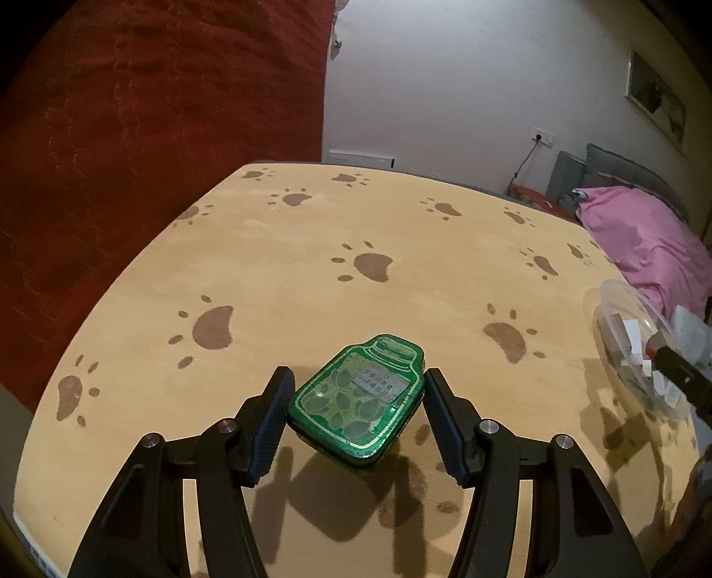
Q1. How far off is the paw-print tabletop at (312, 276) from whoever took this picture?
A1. 245 mm

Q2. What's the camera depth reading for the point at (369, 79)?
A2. 1180 mm

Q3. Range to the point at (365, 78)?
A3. 1181 mm

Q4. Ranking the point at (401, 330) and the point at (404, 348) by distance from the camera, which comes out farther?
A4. the point at (401, 330)

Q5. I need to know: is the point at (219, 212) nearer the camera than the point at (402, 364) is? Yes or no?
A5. no

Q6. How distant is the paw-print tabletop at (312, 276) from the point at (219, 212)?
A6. 190 mm

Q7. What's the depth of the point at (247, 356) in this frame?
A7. 179 mm

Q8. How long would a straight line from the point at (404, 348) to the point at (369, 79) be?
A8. 1667 mm

